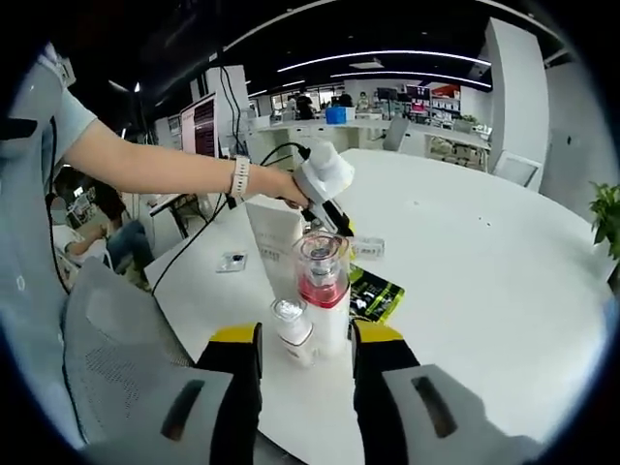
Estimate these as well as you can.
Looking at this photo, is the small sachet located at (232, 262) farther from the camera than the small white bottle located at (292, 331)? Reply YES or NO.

YES

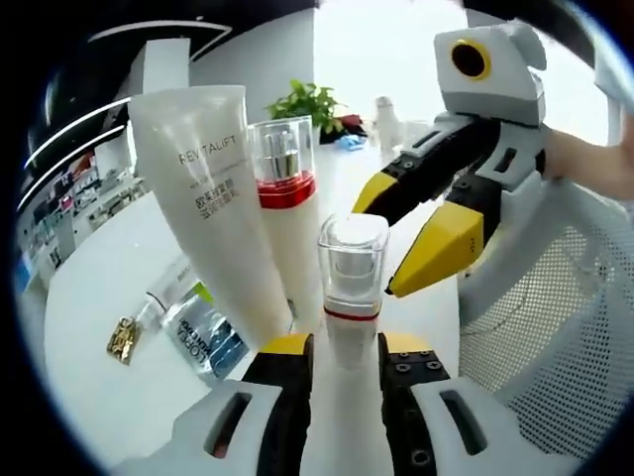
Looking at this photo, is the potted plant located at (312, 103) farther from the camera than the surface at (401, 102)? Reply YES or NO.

NO

